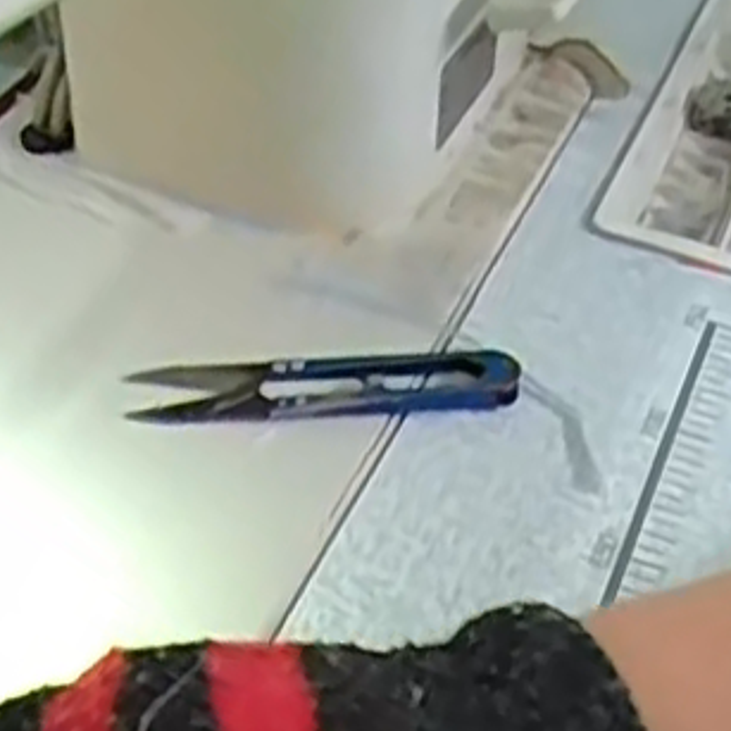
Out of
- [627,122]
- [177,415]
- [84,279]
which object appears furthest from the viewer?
[627,122]

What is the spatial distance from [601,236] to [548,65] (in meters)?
0.105

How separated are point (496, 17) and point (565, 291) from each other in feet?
0.272

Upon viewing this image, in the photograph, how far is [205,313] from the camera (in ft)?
1.312

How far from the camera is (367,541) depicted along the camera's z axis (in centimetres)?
34.1

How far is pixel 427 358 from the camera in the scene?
380 mm

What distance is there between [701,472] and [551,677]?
14.0 cm

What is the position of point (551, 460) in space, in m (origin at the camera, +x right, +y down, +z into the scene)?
(0.050, 0.026, 0.364)

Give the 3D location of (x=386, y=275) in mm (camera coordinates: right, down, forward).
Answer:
(7, -27, 413)

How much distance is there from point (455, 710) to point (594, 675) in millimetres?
26

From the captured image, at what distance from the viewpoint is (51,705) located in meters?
0.237

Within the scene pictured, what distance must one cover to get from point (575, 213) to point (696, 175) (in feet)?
0.219

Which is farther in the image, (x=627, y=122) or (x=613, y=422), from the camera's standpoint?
(x=627, y=122)

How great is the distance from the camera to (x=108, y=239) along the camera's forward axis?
1.385ft

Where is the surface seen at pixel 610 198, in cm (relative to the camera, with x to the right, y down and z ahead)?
(8.1, -5.5, 44.9)

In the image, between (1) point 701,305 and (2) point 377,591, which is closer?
(2) point 377,591

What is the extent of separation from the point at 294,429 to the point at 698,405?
11.7 centimetres

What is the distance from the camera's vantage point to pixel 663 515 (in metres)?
0.354

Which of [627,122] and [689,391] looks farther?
[627,122]

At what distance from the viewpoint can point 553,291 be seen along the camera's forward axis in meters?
0.417

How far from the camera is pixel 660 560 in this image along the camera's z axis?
1.127 ft

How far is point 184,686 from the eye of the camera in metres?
0.228

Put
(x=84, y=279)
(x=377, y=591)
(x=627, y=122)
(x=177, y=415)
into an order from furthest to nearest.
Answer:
(x=627, y=122) → (x=84, y=279) → (x=177, y=415) → (x=377, y=591)
